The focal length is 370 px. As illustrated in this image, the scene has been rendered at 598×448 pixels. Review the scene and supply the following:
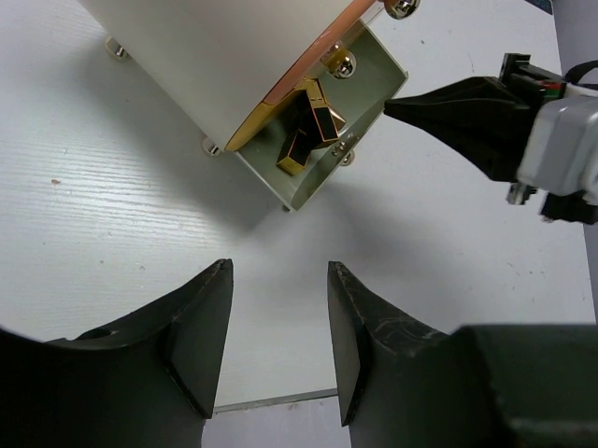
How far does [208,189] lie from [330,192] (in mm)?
147

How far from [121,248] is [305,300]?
195mm

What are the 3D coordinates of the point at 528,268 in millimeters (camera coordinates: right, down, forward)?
(386, 67, 592)

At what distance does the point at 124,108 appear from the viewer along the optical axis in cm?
35.1

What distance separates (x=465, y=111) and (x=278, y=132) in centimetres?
19.2

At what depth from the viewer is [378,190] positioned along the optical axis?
18.71 inches

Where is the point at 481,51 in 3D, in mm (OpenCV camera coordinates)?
(326, -302, 623)

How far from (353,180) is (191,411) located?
39.5 centimetres

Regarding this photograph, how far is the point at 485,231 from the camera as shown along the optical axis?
1.828ft

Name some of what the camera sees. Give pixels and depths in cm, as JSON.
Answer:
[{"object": "drawer", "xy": [374, 84], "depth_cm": 38.8}, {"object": "cases", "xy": [318, 117], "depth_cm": 36.0}]

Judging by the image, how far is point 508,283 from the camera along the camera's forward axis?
0.565 metres

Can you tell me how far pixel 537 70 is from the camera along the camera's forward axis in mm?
257

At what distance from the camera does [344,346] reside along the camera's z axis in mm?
102

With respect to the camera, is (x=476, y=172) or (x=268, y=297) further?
(x=476, y=172)

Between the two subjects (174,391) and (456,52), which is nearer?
(174,391)

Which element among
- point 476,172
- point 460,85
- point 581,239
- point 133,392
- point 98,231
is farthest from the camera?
point 581,239

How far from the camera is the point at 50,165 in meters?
0.318

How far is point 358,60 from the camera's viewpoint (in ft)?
1.258
